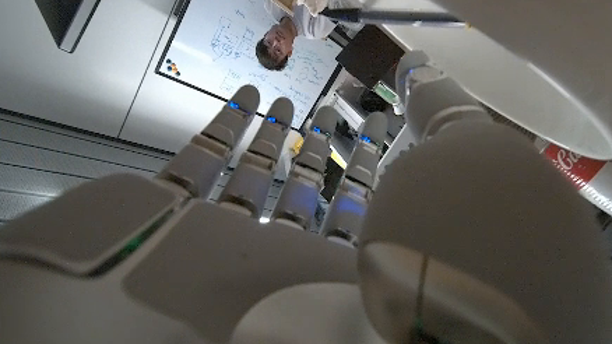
**Question:** Quick one: the spot at (85, 3) or the spot at (330, 73), which is farther out from the camera?
**Answer:** The farther one is the spot at (330, 73).

**Question:** Camera distance of the spot at (387, 92)?
**Answer:** That's 2.3 m.

**Question:** Quick one: depth of the spot at (48, 123)?
**Answer:** About 2.3 m.

**Question:** Can you tell me which is farther away, the spot at (35, 172) or the spot at (180, 94)?
**Answer:** The more distant is the spot at (180, 94).

**Question:** distance from the spot at (85, 3) to the spot at (35, 172)?
**Answer:** About 1.7 m, straight-line.

**Question:** distance from camera to the spot at (245, 52)?
**Answer:** Close to 2.2 m.

**Question:** Roughly how far is the spot at (387, 92) from the spot at (180, 94) in the actual scene?
**Answer:** About 1.6 m.

